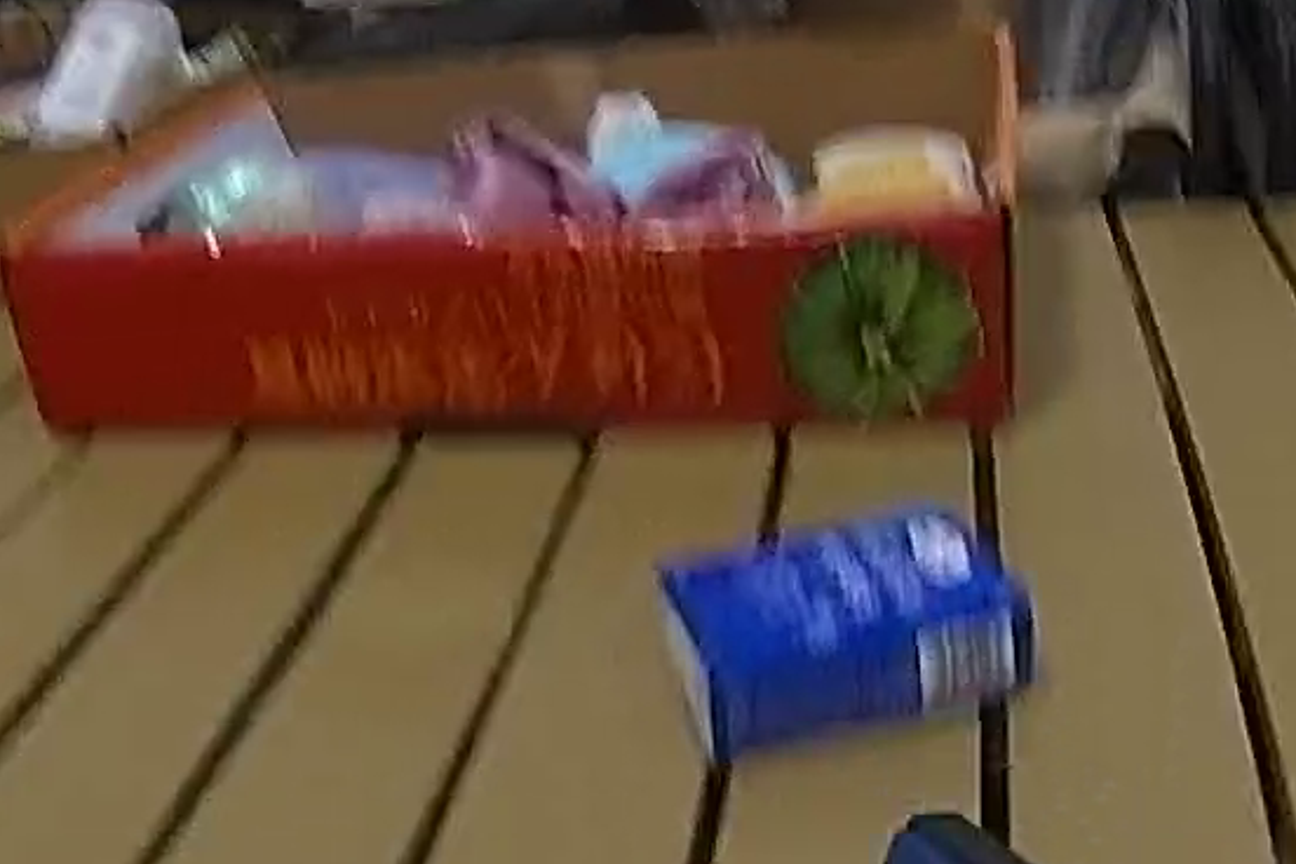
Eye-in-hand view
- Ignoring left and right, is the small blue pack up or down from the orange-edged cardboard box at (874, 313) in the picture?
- Down.
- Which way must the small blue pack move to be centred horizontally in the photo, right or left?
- Left.
